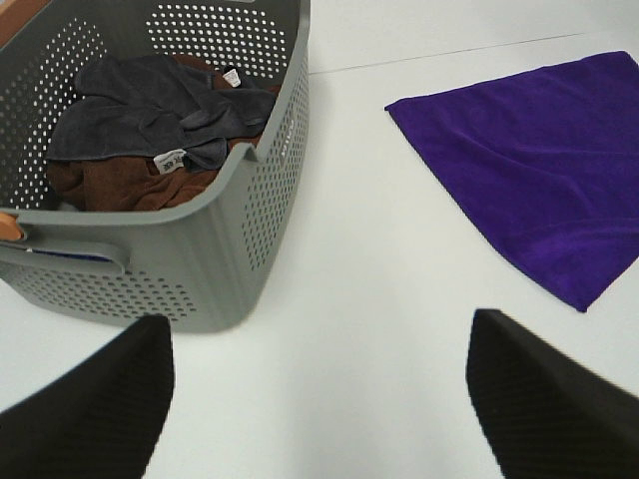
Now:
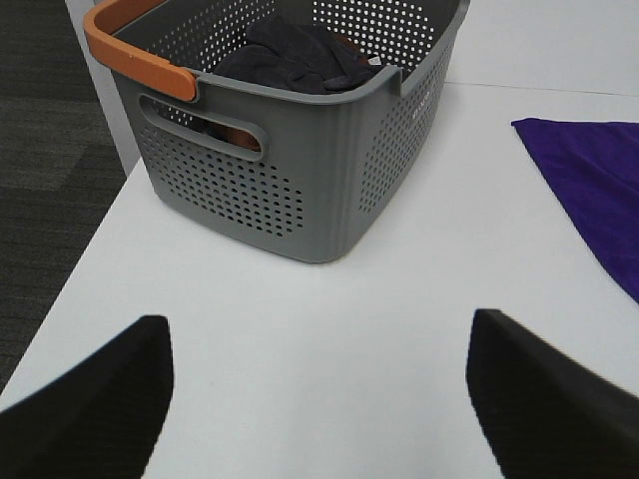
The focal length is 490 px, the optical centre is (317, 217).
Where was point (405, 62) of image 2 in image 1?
[264, 68]
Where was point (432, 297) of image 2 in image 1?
[347, 332]
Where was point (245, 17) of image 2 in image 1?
[70, 63]
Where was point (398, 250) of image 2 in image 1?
[304, 288]
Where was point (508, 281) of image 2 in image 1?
[414, 292]
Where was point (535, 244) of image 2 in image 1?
[431, 243]
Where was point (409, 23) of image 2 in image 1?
[256, 29]
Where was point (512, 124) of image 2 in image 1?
[386, 109]
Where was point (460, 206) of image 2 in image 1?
[354, 218]
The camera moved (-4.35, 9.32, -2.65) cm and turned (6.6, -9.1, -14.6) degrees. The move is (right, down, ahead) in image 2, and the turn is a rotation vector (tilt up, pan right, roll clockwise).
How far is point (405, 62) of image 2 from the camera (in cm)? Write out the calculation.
Match in image 1: (264, 68)
Lens distortion: small
Corrected for the turn = (264, 68) rotated by (-6.6, 9.1, 14.6) degrees = (373, 129)
Disparity in y = 129 - 62 = 67 px
Pixels from centre = 129 - 217 = -88 px
Depth = (focal length * move down - pixels from centre * move ahead) / disparity = (490 * 9.32 - (-88) * (-2.65)) / 67 = (4566.8 - 233.2) / 67 = 4333.6 / 67 = 64.7 cm
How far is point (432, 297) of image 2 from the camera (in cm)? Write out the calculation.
Match in image 1: (347, 332)
Lens distortion: small
Corrected for the turn = (347, 332) rotated by (-6.6, 9.1, 14.6) degrees = (389, 410)
Disparity in y = 410 - 297 = 113 px
Pixels from centre = 410 - 217 = 193 px
Depth = (focal length * move down - pixels from centre * move ahead) / disparity = (490 * 9.32 - 193 * (-2.65)) / 113 = (4566.8 - (-511.45)) / 113 = 5078.25 / 113 = 44.9 cm
